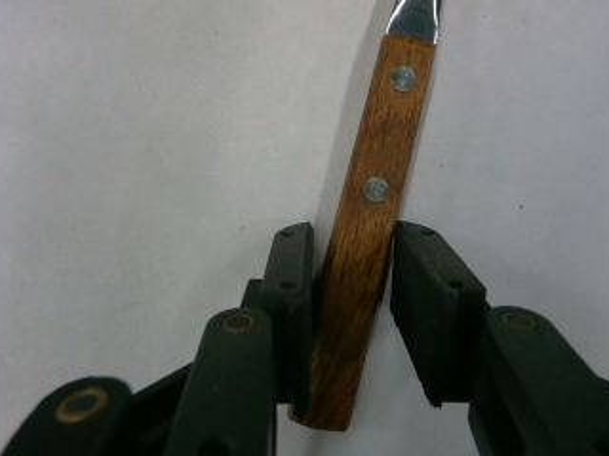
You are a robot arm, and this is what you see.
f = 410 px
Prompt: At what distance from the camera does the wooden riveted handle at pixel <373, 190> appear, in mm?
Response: 96 millimetres from the camera.

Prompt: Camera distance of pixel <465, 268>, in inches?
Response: Looks like 2.9 inches.

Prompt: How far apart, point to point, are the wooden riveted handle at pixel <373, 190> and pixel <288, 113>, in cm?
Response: About 3.4 centimetres apart.

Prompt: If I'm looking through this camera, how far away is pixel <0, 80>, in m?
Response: Looks like 0.114 metres.

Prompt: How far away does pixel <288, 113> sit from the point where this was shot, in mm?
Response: It's 111 millimetres away.

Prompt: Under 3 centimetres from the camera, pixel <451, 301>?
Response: no

